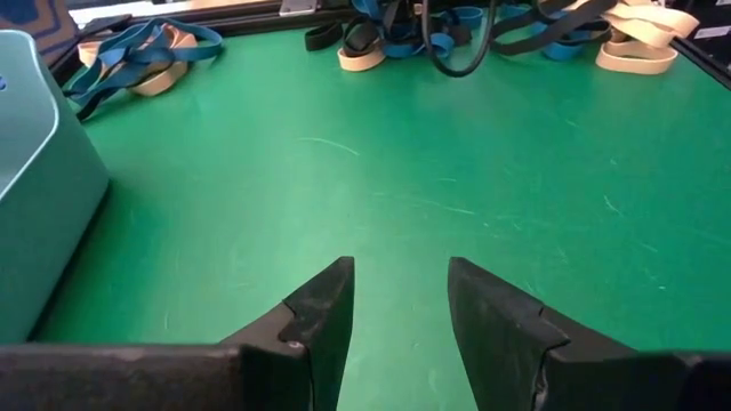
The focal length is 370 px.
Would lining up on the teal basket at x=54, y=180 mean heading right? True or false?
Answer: false
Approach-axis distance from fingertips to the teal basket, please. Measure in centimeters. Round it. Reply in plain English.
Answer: For the fingertips to be even with the teal basket, the arm must advance 14 cm.
